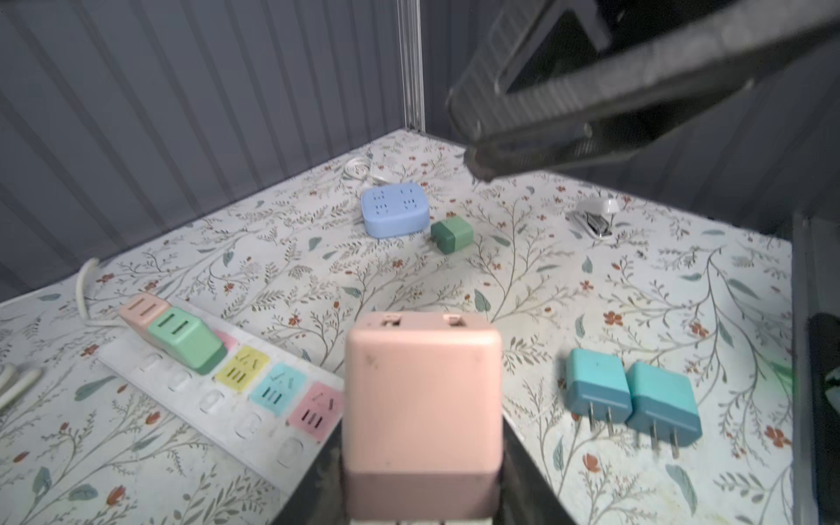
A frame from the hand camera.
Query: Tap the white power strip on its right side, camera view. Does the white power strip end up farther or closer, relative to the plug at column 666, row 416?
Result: farther
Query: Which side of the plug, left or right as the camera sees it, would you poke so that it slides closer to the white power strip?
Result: right
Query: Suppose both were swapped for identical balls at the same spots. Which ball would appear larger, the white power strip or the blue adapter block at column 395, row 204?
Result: the white power strip
